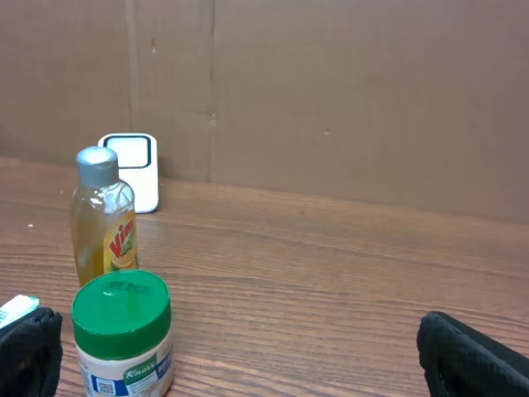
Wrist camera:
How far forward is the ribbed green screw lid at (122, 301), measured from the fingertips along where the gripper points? 12.2cm
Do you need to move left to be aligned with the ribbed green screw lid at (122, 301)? yes
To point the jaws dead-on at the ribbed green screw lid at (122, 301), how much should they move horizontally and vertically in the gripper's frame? left: 8.7cm; down: 9.7cm
